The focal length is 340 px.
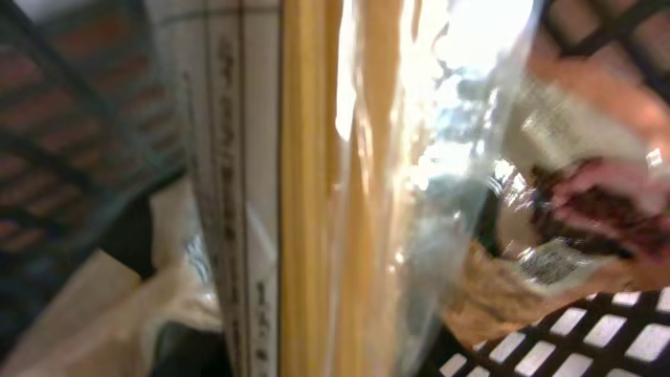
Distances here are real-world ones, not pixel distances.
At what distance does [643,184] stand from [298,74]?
6.33 inches

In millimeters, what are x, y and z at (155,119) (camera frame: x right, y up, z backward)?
(-102, 39, -192)

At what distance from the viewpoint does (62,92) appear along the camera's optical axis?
0.141m

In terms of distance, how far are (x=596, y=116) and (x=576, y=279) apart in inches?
3.54

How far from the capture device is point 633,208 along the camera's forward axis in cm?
14.8

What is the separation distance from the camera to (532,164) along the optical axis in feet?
0.538

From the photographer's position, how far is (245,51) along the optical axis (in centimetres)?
6.3

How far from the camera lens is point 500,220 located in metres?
0.187

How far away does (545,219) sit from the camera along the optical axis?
0.174 m

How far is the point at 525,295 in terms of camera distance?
0.651 feet

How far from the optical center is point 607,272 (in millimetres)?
176

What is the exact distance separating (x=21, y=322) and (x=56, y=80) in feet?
0.594

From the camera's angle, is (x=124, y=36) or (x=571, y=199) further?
(x=571, y=199)

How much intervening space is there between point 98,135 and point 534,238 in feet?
0.774

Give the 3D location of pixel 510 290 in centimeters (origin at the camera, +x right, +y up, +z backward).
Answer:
(10.3, -6.0, -19.9)

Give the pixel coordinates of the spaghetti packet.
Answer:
(304, 209)

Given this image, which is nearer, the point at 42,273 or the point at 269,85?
the point at 269,85

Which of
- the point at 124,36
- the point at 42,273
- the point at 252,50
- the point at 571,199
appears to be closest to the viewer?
the point at 252,50
